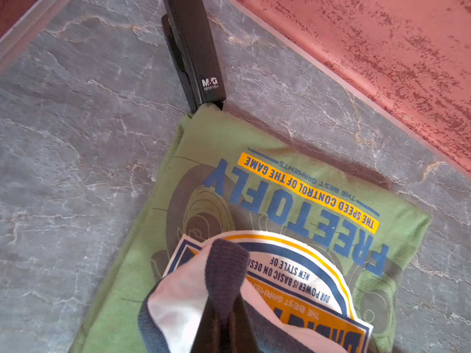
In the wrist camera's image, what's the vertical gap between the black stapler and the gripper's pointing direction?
9.9 cm up relative to the gripper axis.
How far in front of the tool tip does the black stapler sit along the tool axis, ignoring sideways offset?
13.2 cm ahead.
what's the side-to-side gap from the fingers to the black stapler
Around 2.0 cm left.
